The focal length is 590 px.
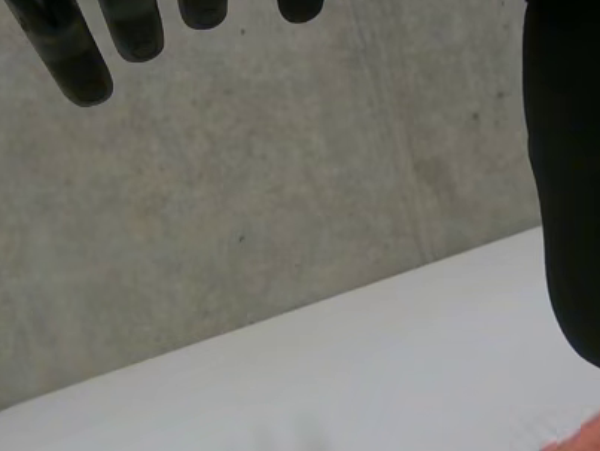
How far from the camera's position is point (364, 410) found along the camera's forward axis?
0.402 metres

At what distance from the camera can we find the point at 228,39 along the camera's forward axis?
648 millimetres

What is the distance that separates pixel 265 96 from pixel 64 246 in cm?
28.0

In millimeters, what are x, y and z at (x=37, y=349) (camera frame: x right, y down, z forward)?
(-298, 141, 670)

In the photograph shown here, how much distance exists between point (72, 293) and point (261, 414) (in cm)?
32.1

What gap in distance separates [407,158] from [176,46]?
0.288m

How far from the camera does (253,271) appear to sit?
684 mm

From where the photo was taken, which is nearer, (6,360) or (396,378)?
(396,378)

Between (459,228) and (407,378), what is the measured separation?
0.319 metres

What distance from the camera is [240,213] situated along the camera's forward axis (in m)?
0.674

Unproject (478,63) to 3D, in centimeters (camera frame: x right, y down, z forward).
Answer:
(21.0, -19.1, 68.4)

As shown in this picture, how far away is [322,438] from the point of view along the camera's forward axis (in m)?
0.384

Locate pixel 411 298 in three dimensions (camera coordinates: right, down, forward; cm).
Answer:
(11.5, 7.6, 59.9)

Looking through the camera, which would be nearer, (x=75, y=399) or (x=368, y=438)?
(x=368, y=438)

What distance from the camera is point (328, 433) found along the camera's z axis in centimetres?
38.7

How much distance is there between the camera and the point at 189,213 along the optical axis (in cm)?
66.8

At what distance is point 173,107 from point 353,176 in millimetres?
216

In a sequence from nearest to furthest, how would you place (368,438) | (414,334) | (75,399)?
1. (368,438)
2. (414,334)
3. (75,399)

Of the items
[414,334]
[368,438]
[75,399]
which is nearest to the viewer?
[368,438]

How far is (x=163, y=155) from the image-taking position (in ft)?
2.155

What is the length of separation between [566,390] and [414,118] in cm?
40.8

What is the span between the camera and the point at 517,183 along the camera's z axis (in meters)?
0.708
